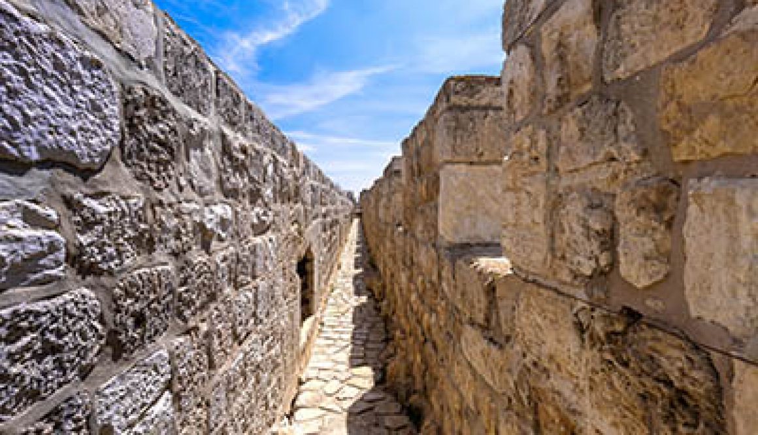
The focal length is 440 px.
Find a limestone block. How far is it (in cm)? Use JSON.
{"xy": [645, 229], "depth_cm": 135.9}
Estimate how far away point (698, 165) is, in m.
1.255
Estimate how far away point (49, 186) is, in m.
1.414
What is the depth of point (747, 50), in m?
1.139
